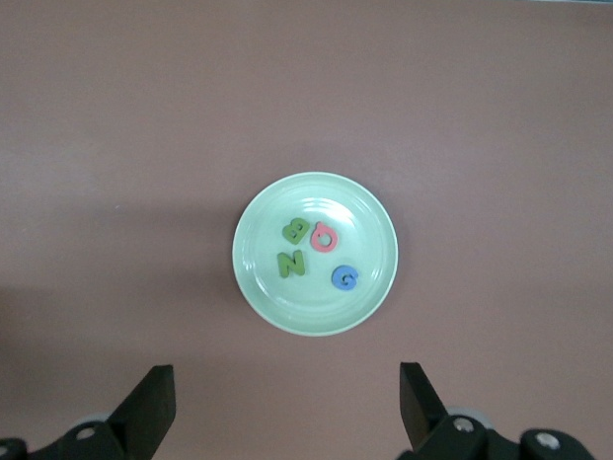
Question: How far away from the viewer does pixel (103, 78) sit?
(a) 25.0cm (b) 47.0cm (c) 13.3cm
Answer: b

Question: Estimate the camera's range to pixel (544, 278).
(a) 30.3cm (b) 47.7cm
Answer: b

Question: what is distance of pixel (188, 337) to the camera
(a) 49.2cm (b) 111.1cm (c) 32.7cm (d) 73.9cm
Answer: a

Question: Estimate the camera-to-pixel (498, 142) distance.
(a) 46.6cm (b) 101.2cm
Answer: a

